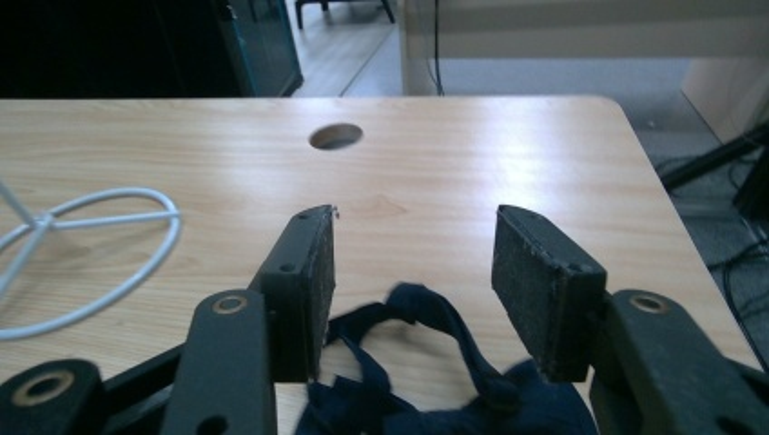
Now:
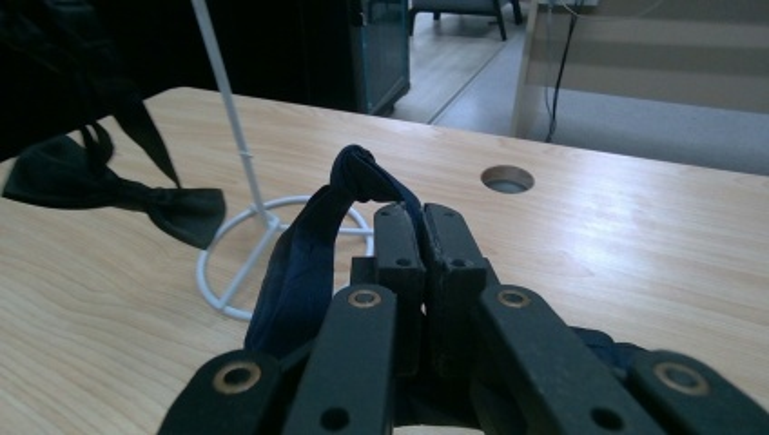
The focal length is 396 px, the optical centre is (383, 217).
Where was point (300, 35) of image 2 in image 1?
[162, 36]
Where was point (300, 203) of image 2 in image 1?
[104, 200]
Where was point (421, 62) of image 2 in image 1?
[314, 54]
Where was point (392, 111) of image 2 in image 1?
hidden
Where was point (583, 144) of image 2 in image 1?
hidden
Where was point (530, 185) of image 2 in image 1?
[358, 138]
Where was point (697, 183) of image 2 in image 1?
[513, 111]
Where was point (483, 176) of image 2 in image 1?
[313, 139]
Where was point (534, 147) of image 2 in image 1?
[367, 103]
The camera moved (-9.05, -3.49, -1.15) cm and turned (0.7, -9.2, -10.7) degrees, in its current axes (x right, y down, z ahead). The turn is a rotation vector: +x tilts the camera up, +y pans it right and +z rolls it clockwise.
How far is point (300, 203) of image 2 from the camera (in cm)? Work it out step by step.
In image 1: (104, 200)
Lens distortion: small
Without the rotation = (104, 200) rotated by (-0.7, 9.2, 10.7) degrees = (197, 165)
Shift in x = 197 - 300 = -103 px
Pixels from centre = 197 - 383 = -186 px
Depth = (focal length * move right - pixels from centre * move ahead) / shift = (396 * (-9.05) - (-186) * (-1.15)) / (-103) = (-3583.8 - 213.9) / (-103) = -3797.7 / (-103) = 36.9 cm
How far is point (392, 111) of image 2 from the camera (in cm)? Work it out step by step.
In image 1: hidden, so can't triangulate
Estimated depth ~ 207.4 cm
